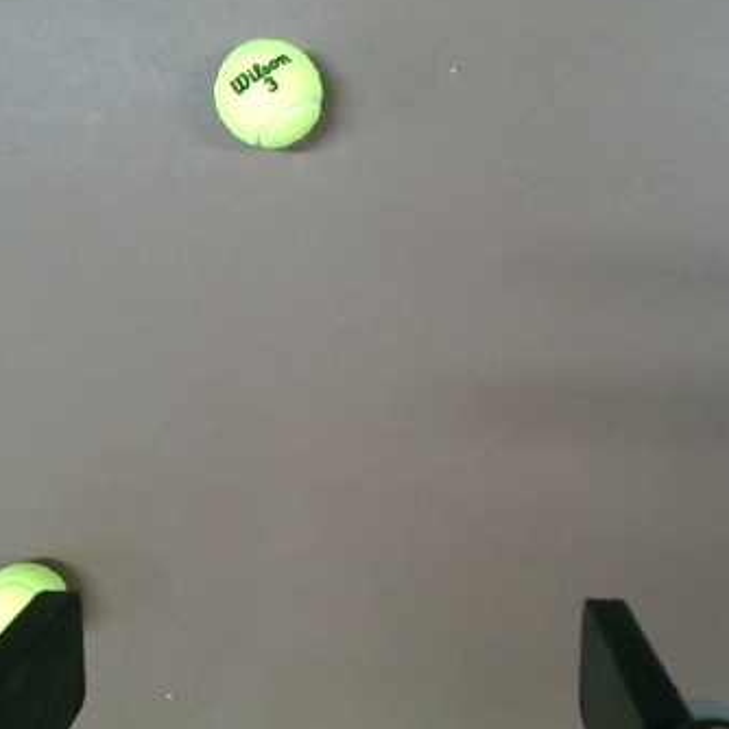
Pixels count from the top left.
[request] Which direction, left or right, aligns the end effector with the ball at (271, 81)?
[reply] left
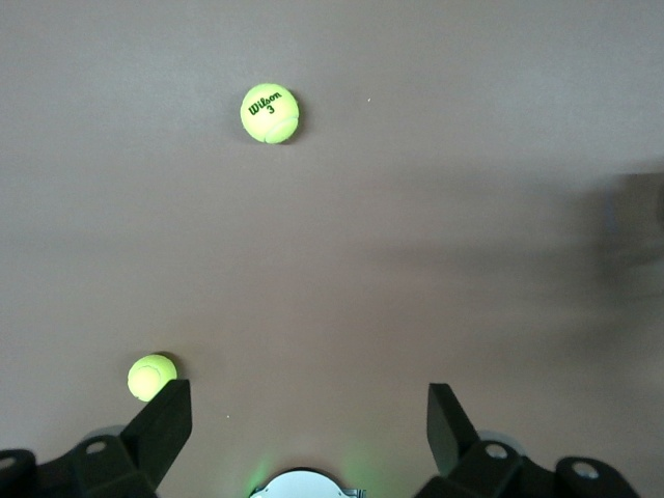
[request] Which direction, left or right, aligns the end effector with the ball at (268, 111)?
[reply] left
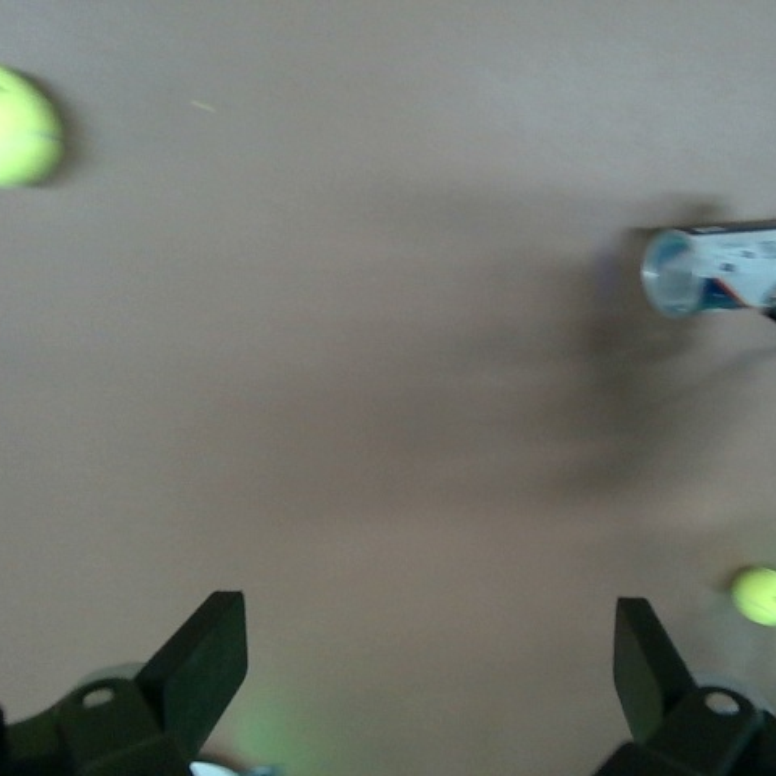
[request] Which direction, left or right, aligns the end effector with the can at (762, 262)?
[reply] right
